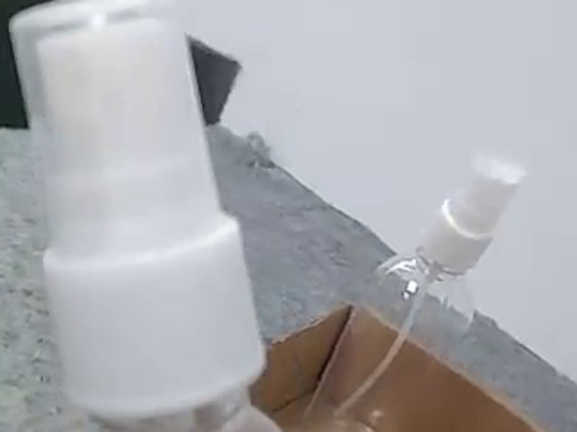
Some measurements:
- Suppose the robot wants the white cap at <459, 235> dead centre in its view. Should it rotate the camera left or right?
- Right.
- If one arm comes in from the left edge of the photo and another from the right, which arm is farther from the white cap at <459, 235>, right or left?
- Left.
